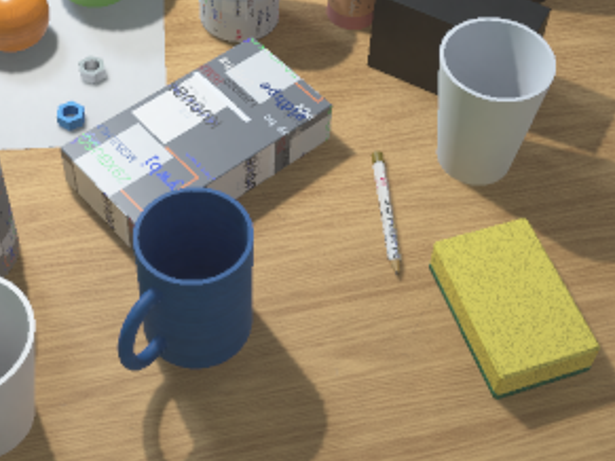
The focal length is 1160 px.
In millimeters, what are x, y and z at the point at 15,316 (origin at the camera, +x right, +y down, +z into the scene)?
(-173, 50, 697)

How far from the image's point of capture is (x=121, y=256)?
0.816m

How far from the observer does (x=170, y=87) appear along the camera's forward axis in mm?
859

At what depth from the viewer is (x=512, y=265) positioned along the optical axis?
0.790 meters

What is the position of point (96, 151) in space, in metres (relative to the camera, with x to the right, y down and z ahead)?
(-0.149, -0.056, 0.820)

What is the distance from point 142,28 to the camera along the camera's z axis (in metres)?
0.949

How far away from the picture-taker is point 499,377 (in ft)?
2.433

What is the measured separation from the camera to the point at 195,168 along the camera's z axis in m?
0.815

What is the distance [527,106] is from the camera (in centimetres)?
78.7

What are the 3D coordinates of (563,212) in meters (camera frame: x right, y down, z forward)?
(0.191, -0.013, 0.857)

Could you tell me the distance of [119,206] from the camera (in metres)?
0.793

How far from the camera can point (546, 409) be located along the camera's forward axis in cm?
76.1
